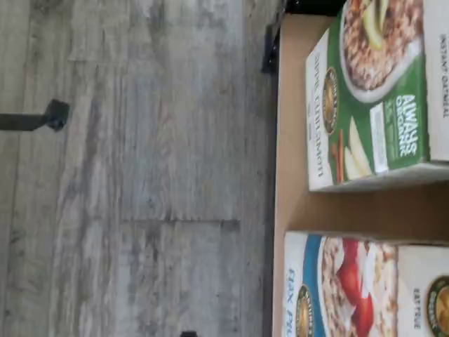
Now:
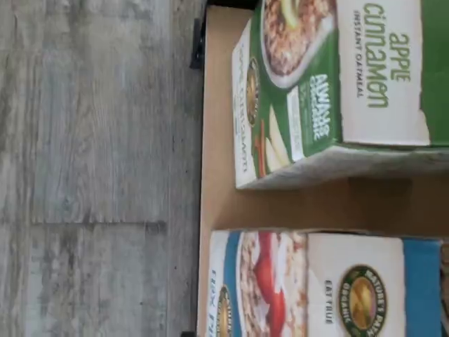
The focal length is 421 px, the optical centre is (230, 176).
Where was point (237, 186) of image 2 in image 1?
[310, 189]
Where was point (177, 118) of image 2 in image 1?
[249, 121]
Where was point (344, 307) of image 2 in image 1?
[431, 313]
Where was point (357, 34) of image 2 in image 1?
[443, 57]
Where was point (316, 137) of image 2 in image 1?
[403, 153]
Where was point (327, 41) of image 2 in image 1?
[415, 64]
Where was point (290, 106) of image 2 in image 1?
[374, 120]
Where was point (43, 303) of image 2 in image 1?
[131, 293]
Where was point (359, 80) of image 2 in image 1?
[445, 101]
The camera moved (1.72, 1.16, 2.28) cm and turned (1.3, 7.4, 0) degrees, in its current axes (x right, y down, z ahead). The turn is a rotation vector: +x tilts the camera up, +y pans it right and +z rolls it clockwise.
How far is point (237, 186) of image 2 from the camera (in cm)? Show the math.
Same point in image 1: (310, 189)
Lens distortion: small
Without the rotation = (310, 189) rotated by (-1.3, -7.4, 0) degrees = (255, 198)
Disparity in x = 255 - 237 = 18 px
Pixels from centre = 255 - 230 = 25 px
Depth = (focal length · move right - pixels from centre · move ahead) / disparity = (421 · 1.72 - 25 · 2.28) / 18 = (724.12 - 57) / 18 = 667.12 / 18 = 37.1 cm
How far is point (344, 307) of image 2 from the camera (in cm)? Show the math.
Same point in image 1: (431, 313)
Lens distortion: small
Without the rotation = (431, 313) rotated by (-1.3, -7.4, 0) degrees = (369, 316)
Disparity in x = 369 - 344 = 25 px
Pixels from centre = 369 - 230 = 139 px
Depth = (focal length · move right - pixels from centre · move ahead) / disparity = (421 · 1.72 - 139 · 2.28) / 25 = (724.12 - 316.92) / 25 = 407.2 / 25 = 16.3 cm
